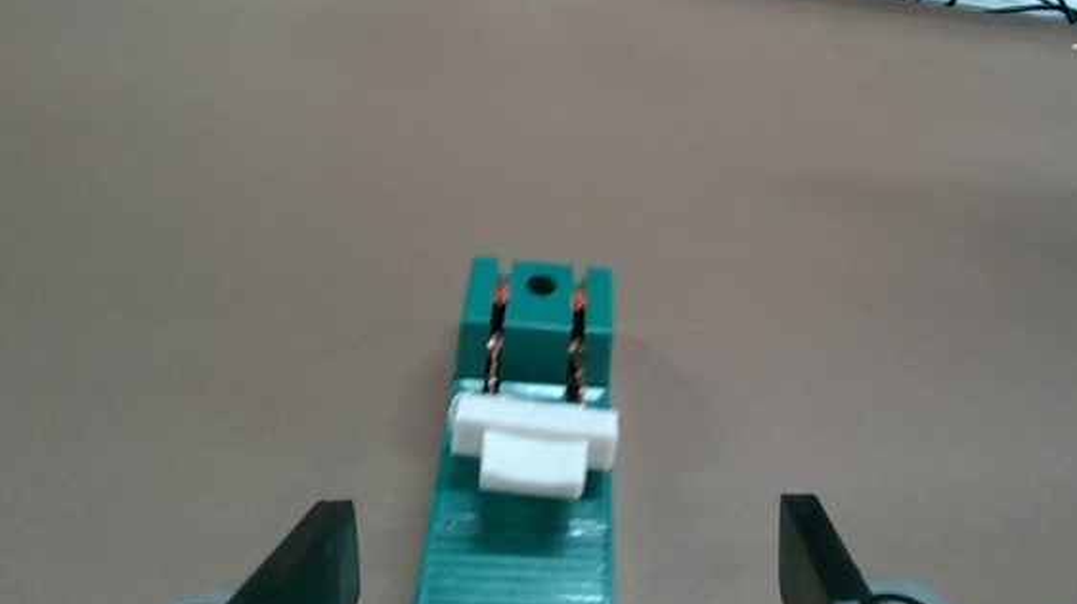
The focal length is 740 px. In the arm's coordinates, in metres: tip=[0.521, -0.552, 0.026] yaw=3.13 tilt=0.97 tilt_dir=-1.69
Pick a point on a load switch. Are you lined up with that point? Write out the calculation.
Load switch: at (521, 486)
Spot straight below the gripper: (571, 516)
Offset right in the picture: about -0.012 m
Offset up in the picture: about 0.000 m
Picture right, in the arm's axes = (cos(yaw), sin(yaw)) = (cos(3.13), sin(3.13)) = (-1.000, 0.012)
Picture up, in the arm's axes = (-sin(yaw), cos(yaw)) = (-0.012, -1.000)
Move = offset right * picture right + offset up * picture up = -0.012 * (-1.000, 0.012) + 0.000 * (-0.012, -1.000) = (0.012, 0.000) m
Goal = tip + move = (0.521, -0.552) + (0.012, 0.000) = (0.533, -0.552) m
Distance to move = sqrt(0.012^2 + 0.000^2) = 0.012 m
Lined up (within 0.02 m)? 0.012 < 0.02, so yes
